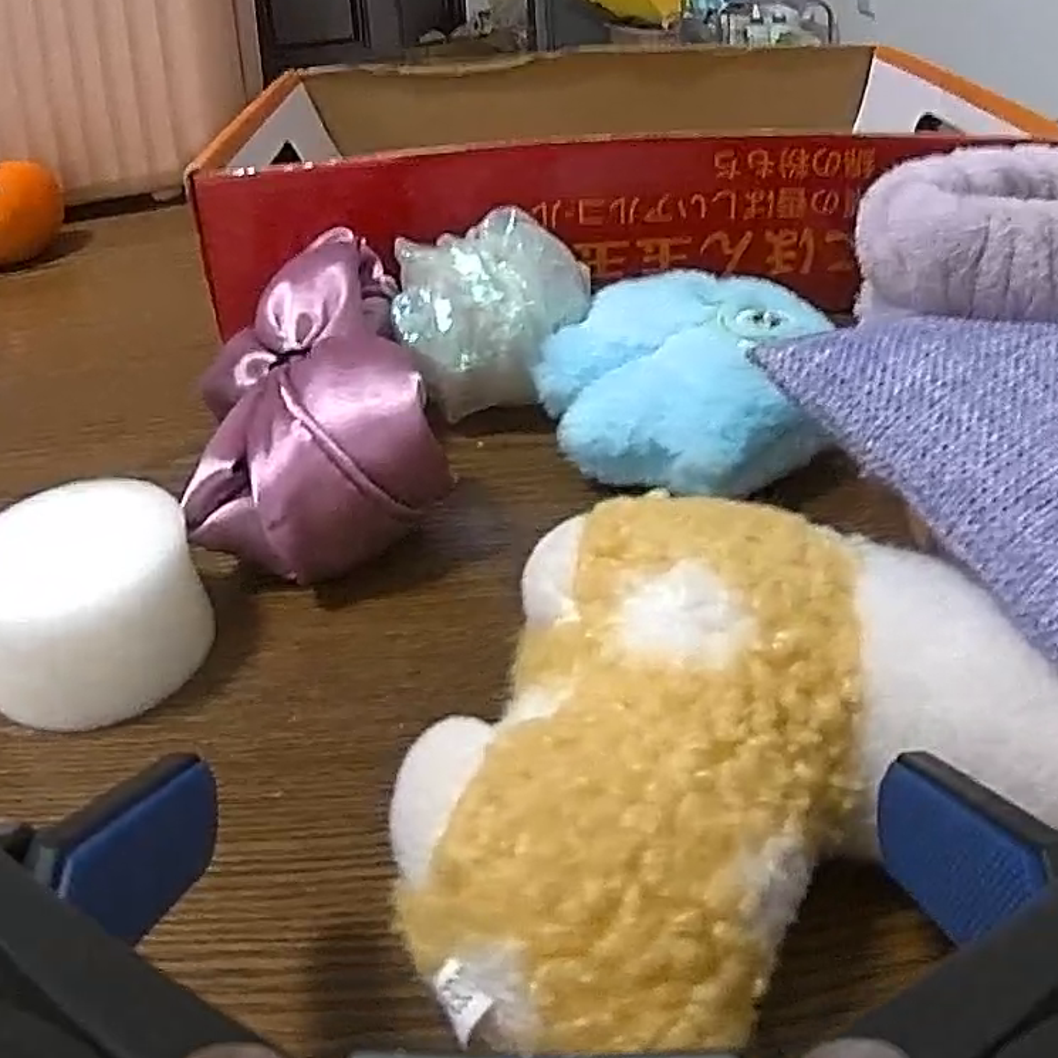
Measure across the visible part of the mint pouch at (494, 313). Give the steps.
Actual size: about 5.5 cm
Endpoints: (467, 230), (524, 404)
Size in pixels = sqrt((524 - 467)^2 + (404 - 230)^2) = 183 px
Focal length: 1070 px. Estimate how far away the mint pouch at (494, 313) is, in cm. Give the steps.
Distance = focal length * actual size / size in pixels = 1070 * 5.5 / 183 = 32.2 cm
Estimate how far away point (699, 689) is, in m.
0.14
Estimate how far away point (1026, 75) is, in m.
1.26
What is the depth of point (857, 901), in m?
0.17
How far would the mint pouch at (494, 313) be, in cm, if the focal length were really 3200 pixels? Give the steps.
Distance = focal length * actual size / size in pixels = 3200 * 5.5 / 183 = 96.2 cm
